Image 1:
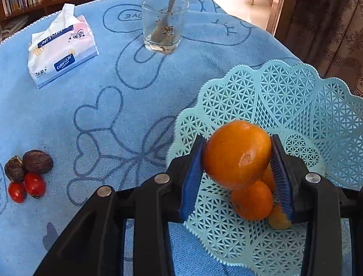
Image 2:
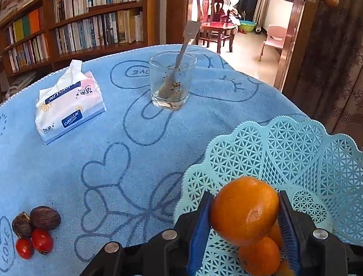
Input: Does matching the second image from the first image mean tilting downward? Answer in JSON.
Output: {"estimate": "no"}
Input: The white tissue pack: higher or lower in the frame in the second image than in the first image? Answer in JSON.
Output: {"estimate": "lower"}
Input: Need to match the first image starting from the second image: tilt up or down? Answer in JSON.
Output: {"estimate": "down"}
